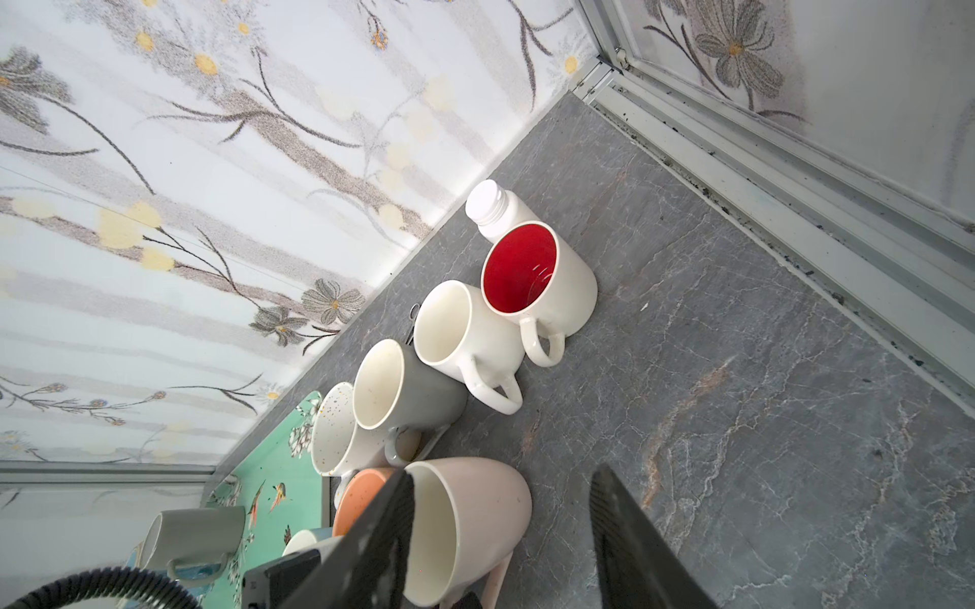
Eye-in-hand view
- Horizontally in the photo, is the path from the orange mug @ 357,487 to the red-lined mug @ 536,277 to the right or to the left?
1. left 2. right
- 2.
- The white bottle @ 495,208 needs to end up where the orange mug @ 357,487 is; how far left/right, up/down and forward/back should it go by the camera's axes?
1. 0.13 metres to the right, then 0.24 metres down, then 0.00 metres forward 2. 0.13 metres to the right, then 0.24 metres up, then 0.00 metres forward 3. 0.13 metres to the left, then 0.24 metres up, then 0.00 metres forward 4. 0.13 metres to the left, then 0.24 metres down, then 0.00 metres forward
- 4.
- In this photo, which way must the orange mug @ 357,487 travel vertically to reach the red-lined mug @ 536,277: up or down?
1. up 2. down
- 1.
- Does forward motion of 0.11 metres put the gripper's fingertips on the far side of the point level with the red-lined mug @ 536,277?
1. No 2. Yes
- 1.
